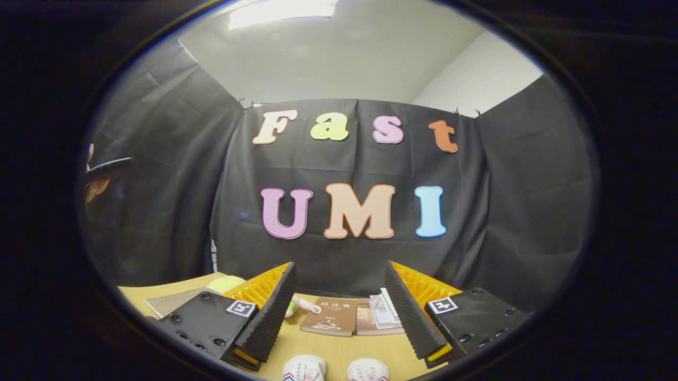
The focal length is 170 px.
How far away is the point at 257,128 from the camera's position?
1.121 metres

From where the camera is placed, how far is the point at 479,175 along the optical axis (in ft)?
2.918

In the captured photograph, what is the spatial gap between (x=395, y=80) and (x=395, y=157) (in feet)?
7.426

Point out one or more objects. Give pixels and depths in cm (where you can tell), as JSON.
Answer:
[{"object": "pale booklet", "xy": [386, 310], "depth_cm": 46.1}, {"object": "bench", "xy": [328, 349]}]

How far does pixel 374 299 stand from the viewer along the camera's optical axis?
559 mm

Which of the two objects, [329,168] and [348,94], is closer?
[329,168]

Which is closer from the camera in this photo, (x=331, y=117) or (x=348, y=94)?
(x=331, y=117)

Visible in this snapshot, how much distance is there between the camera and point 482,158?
92.6 centimetres

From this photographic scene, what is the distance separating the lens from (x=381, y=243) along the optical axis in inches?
33.92

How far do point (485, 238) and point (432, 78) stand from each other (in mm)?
2814

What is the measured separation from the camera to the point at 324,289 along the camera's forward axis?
0.814 meters

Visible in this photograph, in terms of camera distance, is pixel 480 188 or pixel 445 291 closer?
pixel 445 291

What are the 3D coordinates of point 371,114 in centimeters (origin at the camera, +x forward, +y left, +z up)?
(110.4, -20.1, 67.9)

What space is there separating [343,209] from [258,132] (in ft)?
2.999

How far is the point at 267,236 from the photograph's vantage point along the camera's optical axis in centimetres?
90.2

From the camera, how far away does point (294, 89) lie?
206.3 centimetres

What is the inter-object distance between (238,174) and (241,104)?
0.795 metres

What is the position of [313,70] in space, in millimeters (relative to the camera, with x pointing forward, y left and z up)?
(1800, 412, 2061)
